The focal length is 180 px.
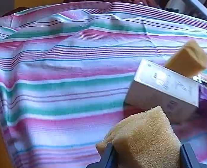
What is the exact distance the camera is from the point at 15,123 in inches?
8.74

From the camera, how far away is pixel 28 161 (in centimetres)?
19.0

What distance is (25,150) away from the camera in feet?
0.650

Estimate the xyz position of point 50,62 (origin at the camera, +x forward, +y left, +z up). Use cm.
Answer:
(30.0, 8.9, 3.7)

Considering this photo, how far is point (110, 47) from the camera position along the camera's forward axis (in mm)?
351

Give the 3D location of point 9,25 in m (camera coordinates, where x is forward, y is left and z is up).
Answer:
(0.393, 0.235, 0.141)

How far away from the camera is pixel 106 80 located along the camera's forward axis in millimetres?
297

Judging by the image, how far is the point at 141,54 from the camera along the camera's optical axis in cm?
35.4

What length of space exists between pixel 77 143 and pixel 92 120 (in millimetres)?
40

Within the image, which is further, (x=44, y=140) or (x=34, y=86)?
(x=34, y=86)

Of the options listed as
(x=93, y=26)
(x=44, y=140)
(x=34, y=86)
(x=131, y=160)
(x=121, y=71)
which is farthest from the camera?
(x=93, y=26)

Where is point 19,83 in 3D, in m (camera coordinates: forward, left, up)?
(0.260, 0.129, 0.004)

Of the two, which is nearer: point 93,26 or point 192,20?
point 93,26

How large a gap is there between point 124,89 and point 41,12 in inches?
12.17

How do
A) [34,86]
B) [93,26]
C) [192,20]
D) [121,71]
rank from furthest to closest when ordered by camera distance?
1. [192,20]
2. [93,26]
3. [121,71]
4. [34,86]

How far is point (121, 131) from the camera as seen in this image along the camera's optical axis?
112 mm

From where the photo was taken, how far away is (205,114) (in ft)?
0.862

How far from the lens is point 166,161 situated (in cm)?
9.5

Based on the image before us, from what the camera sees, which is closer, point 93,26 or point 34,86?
point 34,86

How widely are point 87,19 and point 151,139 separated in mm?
322

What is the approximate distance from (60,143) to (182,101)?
0.549ft

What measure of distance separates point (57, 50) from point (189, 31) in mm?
358

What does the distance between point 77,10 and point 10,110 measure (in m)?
0.268
